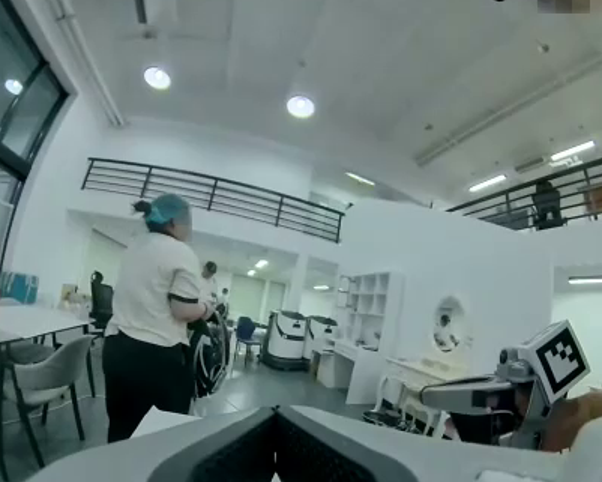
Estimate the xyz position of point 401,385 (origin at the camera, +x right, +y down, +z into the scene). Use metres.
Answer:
(1.137, 1.499, 2.049)

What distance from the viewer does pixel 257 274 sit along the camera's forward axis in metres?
4.824

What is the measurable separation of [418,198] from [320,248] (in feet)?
9.714

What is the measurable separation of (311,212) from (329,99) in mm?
2249

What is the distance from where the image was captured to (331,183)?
5.361m

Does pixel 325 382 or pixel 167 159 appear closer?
pixel 325 382

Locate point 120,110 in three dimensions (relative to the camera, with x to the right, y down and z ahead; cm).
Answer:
(-383.9, -315.4, 403.7)

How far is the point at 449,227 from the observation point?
2487mm

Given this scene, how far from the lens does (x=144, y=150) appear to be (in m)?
4.177

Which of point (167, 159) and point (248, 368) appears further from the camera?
point (167, 159)

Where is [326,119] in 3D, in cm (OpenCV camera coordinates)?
(53.7, -248.4, 455.7)

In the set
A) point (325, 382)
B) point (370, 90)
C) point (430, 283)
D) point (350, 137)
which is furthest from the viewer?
point (350, 137)

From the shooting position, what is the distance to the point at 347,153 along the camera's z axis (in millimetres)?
5163

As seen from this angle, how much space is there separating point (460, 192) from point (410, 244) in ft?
11.616

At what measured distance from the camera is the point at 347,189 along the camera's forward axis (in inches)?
213.80

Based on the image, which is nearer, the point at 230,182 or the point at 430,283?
the point at 430,283

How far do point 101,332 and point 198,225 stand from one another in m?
2.505

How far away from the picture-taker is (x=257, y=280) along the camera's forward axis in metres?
4.769

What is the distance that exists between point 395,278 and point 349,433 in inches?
117.06

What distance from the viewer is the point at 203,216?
13.735 ft

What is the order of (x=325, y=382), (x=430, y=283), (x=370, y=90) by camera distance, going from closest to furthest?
(x=430, y=283) → (x=325, y=382) → (x=370, y=90)

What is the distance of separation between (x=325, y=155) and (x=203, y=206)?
114.05 inches

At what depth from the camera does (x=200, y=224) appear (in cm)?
412.1
